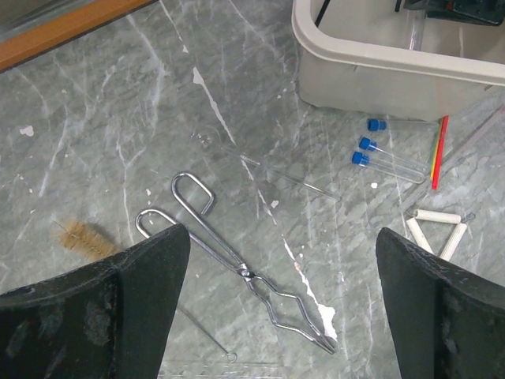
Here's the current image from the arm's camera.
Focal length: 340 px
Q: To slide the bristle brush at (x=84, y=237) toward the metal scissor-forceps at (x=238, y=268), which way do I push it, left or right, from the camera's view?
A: right
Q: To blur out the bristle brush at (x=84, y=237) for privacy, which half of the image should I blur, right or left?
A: left
